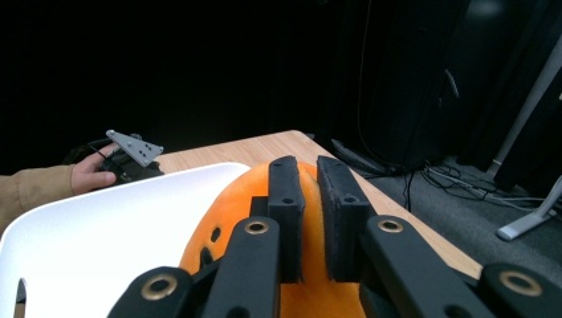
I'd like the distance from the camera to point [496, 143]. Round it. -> It's roughly 6 feet from the lens.
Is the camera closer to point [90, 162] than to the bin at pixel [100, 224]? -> no
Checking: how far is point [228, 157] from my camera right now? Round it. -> Somewhere near 2 feet.
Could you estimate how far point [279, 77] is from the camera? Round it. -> Close to 6 feet.
